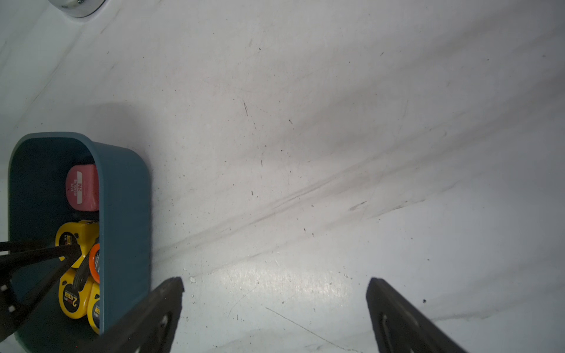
Is pixel [295, 16] farther from the camera than pixel [396, 339], or is it the other way around? Answer in a sentence.
The more distant is pixel [295, 16].
I need to know: is pixel [484, 303] nearer the camera than pixel [182, 179] is? Write 1 for yes and 0 for no.
1
Estimate the camera's range to the bare table near [336, 153]. Answer in a sentence.
It's 18.9 cm away.
Pixel [400, 322]: less than 4 cm from camera? Write 1 for yes and 0 for no.
0
Pixel [313, 151] is how far from the camera? Tell me briefly.
Somewhere near 19.5 cm.
Could you estimate how far pixel [232, 192] is from the camera? Tell me briefly.
Around 22.2 cm.
